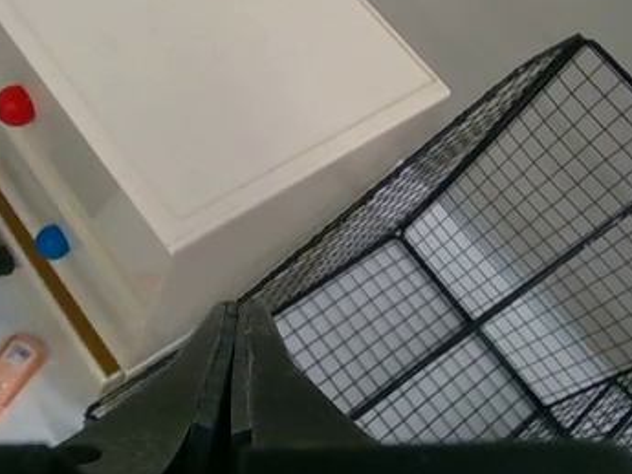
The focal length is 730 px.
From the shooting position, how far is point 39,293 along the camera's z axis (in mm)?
472

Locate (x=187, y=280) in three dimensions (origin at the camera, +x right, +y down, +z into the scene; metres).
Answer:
(-0.058, 0.020, 0.323)

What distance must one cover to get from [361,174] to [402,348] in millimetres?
223

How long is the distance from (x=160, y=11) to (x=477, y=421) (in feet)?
1.262

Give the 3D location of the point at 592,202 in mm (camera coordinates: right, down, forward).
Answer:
(201, -26, 540)

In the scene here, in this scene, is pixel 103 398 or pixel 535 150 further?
pixel 535 150

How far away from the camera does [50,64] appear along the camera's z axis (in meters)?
0.294

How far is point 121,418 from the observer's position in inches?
3.41

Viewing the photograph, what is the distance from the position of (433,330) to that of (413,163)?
21.3cm

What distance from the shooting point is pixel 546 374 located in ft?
1.944

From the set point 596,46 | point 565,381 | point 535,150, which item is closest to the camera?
point 596,46

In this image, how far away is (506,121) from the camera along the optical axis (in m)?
0.477

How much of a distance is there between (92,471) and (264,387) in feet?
0.108

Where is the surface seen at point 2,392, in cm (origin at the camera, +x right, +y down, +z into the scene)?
(-19.6, 9.7, 44.0)

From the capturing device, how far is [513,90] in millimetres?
425

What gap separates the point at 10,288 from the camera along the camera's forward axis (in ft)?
1.586

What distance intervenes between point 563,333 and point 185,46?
1.398 feet

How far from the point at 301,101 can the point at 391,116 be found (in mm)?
44

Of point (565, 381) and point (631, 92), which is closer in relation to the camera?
point (631, 92)

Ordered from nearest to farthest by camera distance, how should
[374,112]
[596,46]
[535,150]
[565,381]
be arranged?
[374,112] → [596,46] → [535,150] → [565,381]

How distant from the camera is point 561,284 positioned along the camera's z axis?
0.598 metres

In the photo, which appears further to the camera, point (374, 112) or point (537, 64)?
point (537, 64)

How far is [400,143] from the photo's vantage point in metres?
0.374
